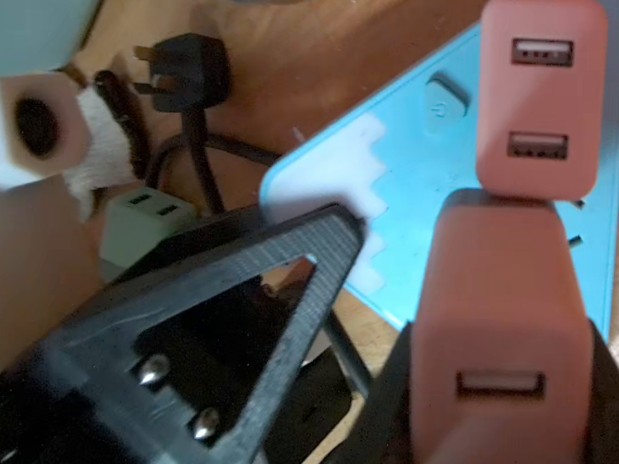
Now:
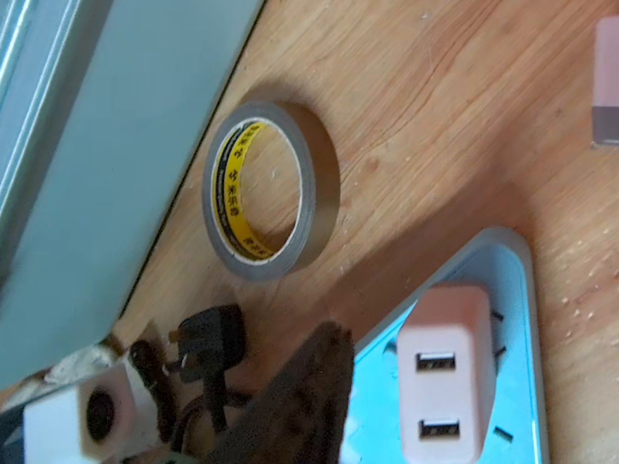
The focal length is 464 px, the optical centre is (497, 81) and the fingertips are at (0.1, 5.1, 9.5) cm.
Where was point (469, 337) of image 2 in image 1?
[597, 26]
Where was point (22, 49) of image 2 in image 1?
out of view
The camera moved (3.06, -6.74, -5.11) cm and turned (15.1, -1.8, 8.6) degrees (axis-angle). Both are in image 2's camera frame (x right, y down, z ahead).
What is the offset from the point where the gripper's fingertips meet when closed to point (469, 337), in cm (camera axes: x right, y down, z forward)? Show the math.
Match in image 1: (597, 26)
Lens distortion: small, but non-square pixels can throw off triangulation
Estimated depth ≈ 14.8 cm
Right of the camera ≈ -0.9 cm
Down from the camera ≈ 7.6 cm
From the fingertips = (right, down, depth) - fingertips = (-0.9, 7.6, 14.8) - (0.1, 5.1, 9.5) = (-1.0, 2.5, 5.3) cm
Between the fingers? no
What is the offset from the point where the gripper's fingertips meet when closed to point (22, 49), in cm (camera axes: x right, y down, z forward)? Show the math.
Match in image 1: out of view, so can't triangulate
Estimated depth ≈ 20.2 cm
Right of the camera ≈ -20.8 cm
Down from the camera ≈ -1.3 cm
From the fingertips = (right, down, depth) - fingertips = (-20.8, -1.3, 20.2) - (0.1, 5.1, 9.5) = (-20.9, -6.4, 10.7) cm
Between the fingers? no
